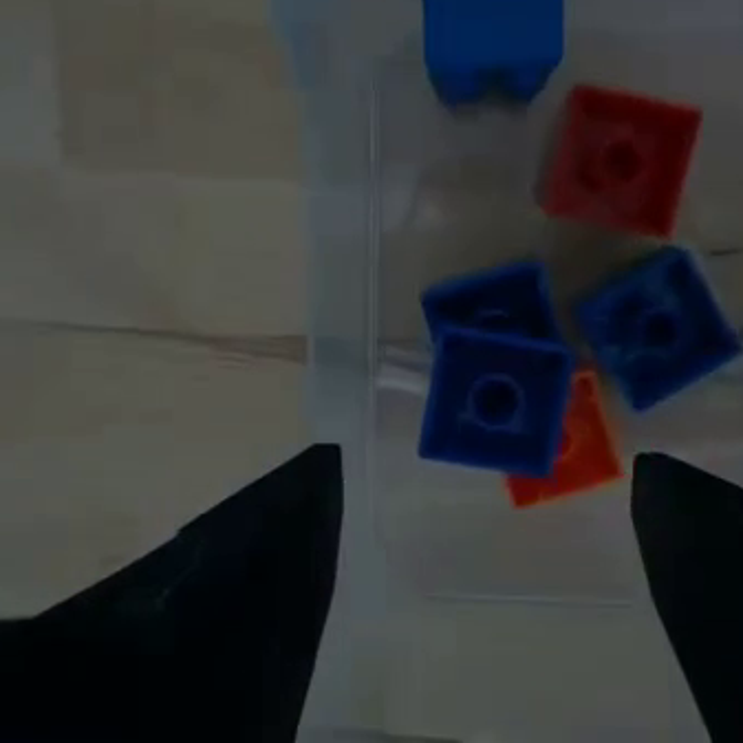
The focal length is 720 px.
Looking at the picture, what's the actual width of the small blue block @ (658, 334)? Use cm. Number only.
3.3

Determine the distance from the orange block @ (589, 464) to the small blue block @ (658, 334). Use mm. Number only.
39

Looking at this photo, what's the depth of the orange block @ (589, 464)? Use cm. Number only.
19.4

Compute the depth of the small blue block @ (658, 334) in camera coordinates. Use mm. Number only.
189

